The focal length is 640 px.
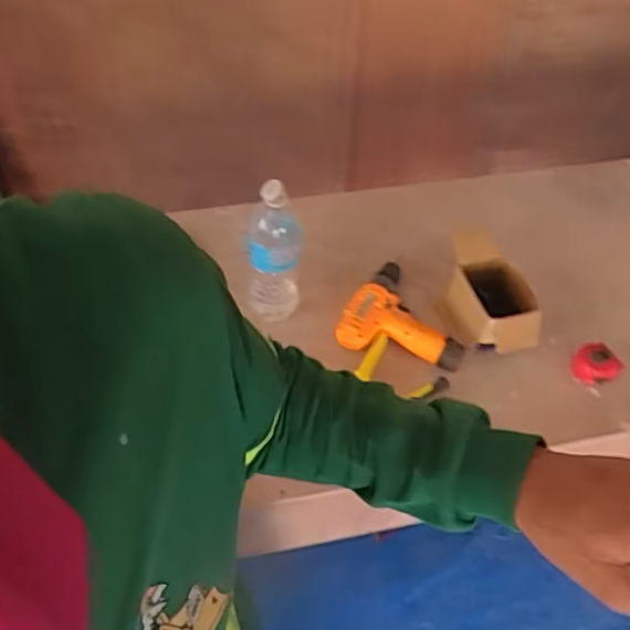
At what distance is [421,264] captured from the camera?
43.79 inches

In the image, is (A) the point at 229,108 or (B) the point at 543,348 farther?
(A) the point at 229,108

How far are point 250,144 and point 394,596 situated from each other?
1217mm

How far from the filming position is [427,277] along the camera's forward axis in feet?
3.61

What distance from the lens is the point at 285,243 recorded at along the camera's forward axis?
3.088 feet

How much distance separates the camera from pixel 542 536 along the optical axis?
0.38 m

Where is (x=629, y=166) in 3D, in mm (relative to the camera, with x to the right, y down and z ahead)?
(644, -304, 1319)

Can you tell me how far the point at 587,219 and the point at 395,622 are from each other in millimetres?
957

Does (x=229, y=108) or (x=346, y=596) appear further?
(x=229, y=108)

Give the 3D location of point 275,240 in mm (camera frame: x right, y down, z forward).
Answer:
(-57, -109, 937)

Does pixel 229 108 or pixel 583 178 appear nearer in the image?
pixel 583 178

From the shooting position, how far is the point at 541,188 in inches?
51.10

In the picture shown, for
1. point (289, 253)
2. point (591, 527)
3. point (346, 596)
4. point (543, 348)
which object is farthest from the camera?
point (346, 596)

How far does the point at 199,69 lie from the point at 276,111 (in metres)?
0.23

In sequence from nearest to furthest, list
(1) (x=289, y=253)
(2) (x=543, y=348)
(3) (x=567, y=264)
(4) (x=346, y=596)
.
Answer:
(1) (x=289, y=253), (2) (x=543, y=348), (3) (x=567, y=264), (4) (x=346, y=596)

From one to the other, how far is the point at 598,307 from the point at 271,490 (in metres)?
0.68

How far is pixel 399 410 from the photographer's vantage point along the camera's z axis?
47.1cm

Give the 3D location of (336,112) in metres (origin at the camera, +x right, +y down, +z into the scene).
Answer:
(0.060, -0.562, 1.785)

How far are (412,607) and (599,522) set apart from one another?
1.23 m

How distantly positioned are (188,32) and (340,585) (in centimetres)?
135.9

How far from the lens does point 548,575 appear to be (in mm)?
1518

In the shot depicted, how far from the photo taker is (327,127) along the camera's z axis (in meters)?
1.81

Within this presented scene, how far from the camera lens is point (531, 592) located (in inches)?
58.83
